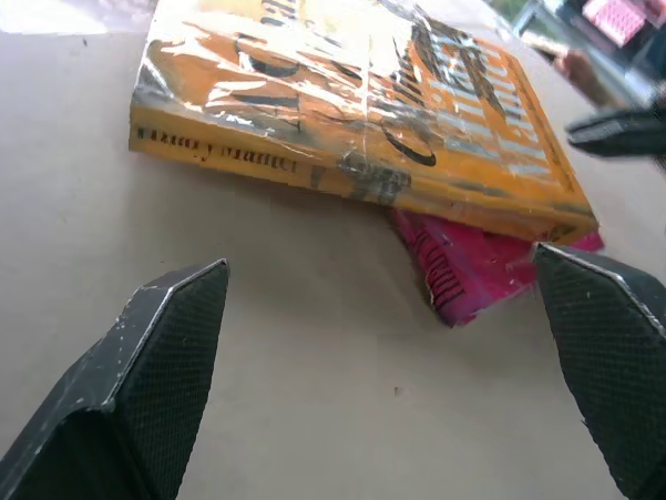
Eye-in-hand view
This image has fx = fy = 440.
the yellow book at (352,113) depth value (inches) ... 7
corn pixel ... corn not visible
